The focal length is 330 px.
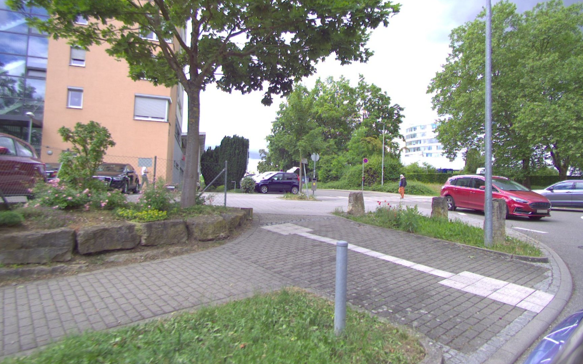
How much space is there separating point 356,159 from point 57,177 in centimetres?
3272

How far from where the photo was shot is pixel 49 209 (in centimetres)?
536

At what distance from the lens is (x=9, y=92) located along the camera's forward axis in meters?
22.3

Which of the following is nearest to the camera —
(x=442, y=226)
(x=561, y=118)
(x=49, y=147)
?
(x=49, y=147)

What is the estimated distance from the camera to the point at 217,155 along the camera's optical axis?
2910 cm

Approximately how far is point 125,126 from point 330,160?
2533 cm

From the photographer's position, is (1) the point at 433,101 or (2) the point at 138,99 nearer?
(2) the point at 138,99

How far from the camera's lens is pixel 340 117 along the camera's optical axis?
48234 mm

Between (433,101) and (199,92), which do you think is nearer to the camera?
(199,92)

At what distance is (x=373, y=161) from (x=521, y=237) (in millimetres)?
25219

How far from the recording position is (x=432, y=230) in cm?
758

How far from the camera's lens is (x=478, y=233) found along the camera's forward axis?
754 cm

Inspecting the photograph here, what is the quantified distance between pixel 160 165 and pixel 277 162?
55660 mm

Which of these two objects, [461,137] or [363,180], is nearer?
[363,180]

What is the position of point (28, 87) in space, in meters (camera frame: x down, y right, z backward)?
(-6.59, -18.89, -23.60)

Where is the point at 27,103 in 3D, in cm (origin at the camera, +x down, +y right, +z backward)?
(-489, -1717, -2135)

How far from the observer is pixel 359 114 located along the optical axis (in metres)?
43.4

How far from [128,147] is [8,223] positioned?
63.1 feet

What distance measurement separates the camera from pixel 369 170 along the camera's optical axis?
33267 mm

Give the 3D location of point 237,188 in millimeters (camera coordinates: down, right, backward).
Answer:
(444, -4132, -25414)

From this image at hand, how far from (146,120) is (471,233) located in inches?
838

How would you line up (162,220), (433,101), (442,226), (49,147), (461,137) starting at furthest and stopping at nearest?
(433,101) > (461,137) > (442,226) > (49,147) > (162,220)

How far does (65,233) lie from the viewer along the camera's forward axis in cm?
474
